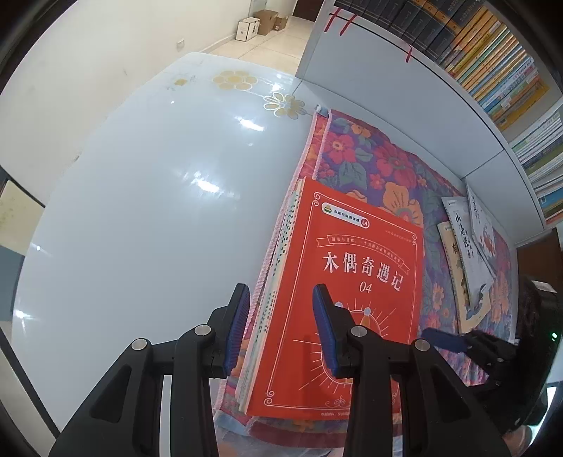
<question>Not the pixel distance, the real one: how far is the glossy white table @ column 141, row 211 from the spot at column 178, row 207? Write absent for anything that's not in the picture.</question>
<answer>1.9 inches</answer>
<question>The red book @ column 355, row 281 is less than 20 inches from camera, true? Write absent for anything that's not in the picture.</question>
<answer>yes</answer>
<question>At which pixel can you see a floral cloth, and how far away, in inches? Write absent for anything that's not in the picture.</question>
<answer>column 372, row 169, 11.8 inches</answer>
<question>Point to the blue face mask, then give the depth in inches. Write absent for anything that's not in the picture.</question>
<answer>absent</answer>
